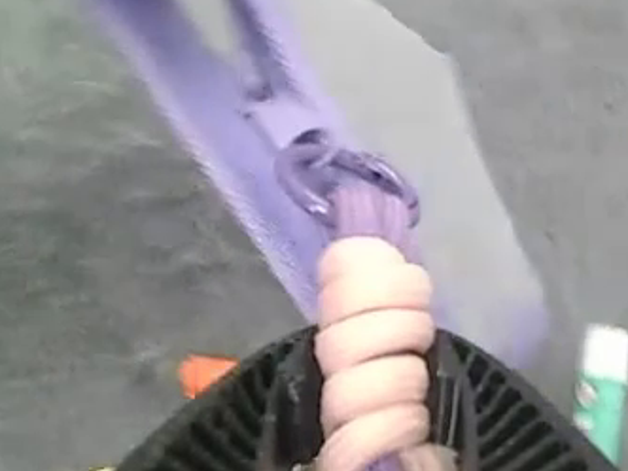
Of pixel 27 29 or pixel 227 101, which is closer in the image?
pixel 227 101

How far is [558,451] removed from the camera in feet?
0.335

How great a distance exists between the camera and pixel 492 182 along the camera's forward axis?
0.359m

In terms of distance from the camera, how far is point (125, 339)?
308mm

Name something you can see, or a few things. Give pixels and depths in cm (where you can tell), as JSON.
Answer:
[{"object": "pink braided pull cord", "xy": [373, 333]}, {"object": "green band", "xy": [598, 388]}, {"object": "metal zipper slider", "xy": [305, 156], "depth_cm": 15.9}]

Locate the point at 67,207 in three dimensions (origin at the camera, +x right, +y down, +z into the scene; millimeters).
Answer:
(-85, -10, 314)

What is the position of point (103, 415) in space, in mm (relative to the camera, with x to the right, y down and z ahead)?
(-69, 60, 301)

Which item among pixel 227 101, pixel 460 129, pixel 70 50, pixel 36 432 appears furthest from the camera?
pixel 460 129

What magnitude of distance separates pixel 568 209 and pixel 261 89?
0.769ft

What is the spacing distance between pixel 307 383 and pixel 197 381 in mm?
185

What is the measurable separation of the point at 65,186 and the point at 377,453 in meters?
0.223

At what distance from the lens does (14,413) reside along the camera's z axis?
0.295 m

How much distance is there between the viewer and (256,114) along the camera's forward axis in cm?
16.6

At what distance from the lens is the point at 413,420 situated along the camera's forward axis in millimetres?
122

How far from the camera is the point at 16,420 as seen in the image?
0.968 feet

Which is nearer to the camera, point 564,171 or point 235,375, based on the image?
point 235,375

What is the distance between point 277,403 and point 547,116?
0.292 m

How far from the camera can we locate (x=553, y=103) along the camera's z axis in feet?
1.235
